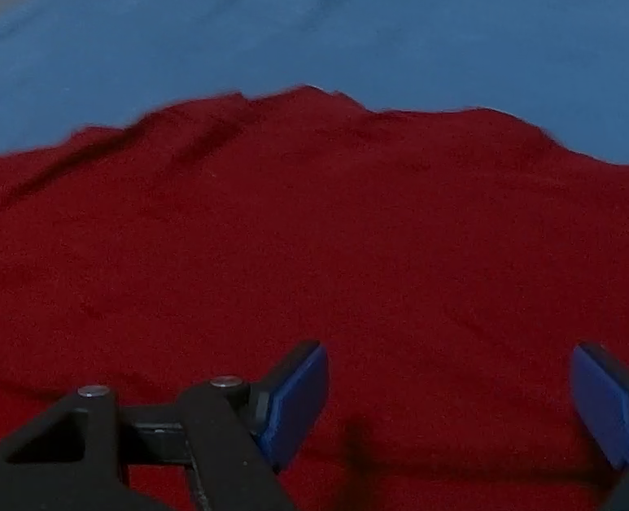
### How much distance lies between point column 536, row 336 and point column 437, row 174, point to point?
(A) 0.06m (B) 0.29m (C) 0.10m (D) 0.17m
C

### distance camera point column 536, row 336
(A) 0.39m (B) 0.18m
B

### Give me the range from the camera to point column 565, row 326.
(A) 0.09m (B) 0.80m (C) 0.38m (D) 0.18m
D

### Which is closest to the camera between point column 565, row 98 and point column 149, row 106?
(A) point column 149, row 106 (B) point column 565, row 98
B

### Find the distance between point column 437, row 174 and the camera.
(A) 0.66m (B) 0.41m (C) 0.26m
C

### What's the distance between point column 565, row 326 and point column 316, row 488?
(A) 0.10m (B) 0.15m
A

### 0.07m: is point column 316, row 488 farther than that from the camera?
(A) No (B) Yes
B

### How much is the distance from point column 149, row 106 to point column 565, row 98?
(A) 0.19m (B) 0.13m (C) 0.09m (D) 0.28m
D

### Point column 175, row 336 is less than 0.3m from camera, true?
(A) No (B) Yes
B

